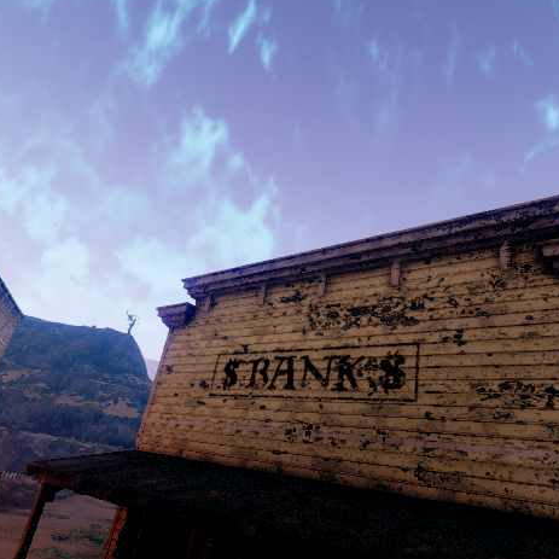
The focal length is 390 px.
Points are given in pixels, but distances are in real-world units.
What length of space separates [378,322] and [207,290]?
5.18 m

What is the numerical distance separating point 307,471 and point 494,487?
121 inches

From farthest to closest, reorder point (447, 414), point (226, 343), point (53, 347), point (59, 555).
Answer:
point (53, 347) > point (59, 555) > point (226, 343) > point (447, 414)

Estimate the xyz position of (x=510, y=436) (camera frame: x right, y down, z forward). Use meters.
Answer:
(3.27, 2.22, 5.10)

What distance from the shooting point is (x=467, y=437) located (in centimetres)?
541

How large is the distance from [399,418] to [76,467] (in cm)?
614

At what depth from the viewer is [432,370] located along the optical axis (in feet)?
20.4

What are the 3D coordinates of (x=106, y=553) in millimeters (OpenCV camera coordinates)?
(-3978, 6335, 8585)

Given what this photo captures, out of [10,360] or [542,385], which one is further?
[10,360]

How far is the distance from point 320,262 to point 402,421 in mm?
3864

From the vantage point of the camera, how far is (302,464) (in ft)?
22.2

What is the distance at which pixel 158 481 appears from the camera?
20.8 ft

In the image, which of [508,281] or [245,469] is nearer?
[508,281]

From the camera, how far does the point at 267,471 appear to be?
23.4ft

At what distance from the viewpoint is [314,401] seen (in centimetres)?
726

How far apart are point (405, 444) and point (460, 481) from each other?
3.09 feet

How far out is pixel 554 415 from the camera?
16.1 ft

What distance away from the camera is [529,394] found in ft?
17.1

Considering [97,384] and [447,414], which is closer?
[447,414]

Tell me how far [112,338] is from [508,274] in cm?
6582

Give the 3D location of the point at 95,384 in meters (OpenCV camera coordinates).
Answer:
(-22.85, 13.31, 48.68)

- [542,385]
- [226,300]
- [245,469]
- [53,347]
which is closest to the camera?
[542,385]

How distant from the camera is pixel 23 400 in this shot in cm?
3958
